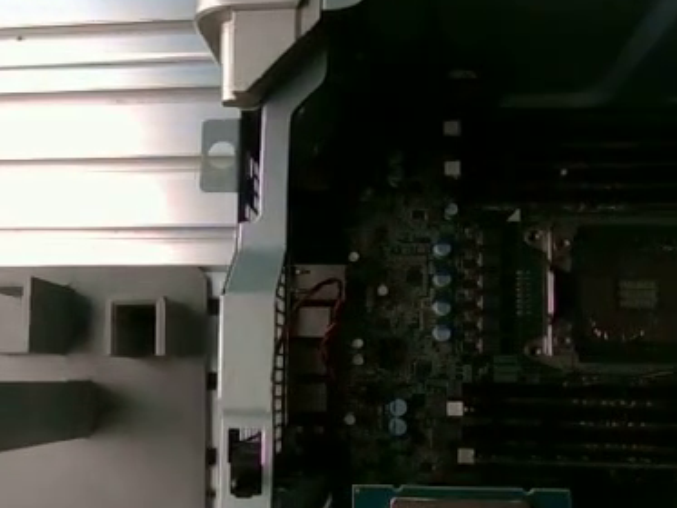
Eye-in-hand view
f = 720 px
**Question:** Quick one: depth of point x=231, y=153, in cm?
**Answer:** 23.3 cm

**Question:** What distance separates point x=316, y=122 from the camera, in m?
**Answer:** 0.288 m

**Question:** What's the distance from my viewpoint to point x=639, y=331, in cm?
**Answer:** 33.9 cm

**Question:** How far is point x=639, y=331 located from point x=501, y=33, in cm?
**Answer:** 15.5 cm

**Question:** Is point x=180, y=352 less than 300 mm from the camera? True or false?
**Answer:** false

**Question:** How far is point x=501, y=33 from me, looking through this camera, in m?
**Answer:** 0.281 m

